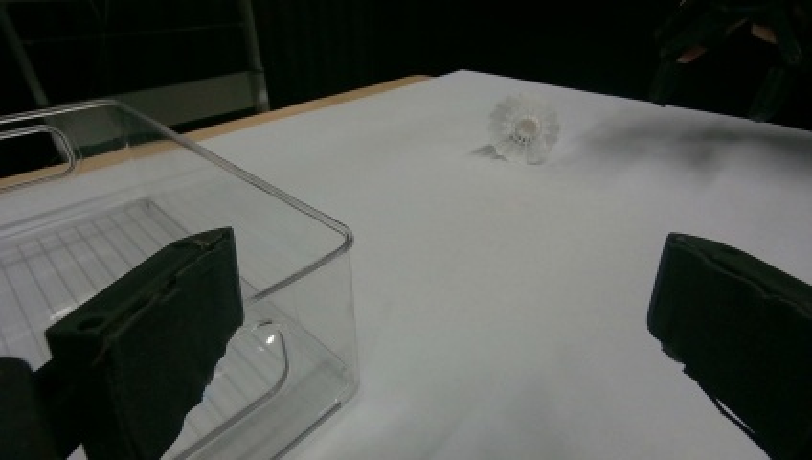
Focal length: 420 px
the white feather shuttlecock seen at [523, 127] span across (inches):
2.4
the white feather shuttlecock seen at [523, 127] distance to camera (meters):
0.392
